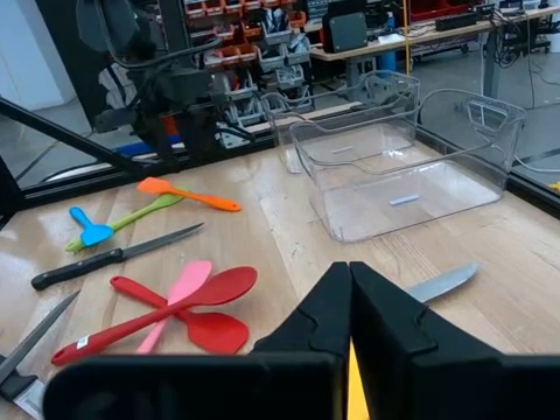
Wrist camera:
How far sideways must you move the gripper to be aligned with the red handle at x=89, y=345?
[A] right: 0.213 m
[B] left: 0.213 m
[B]
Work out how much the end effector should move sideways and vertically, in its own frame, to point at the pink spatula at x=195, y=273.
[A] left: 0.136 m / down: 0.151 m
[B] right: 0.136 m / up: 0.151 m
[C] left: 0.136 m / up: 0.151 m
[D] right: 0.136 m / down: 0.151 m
[A]
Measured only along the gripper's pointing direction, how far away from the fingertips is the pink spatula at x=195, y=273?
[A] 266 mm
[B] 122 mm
[A]
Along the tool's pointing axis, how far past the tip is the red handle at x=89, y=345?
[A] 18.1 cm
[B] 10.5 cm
[A]
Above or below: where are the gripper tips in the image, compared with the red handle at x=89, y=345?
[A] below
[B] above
[B]
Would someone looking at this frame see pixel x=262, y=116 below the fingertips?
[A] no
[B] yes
[A]
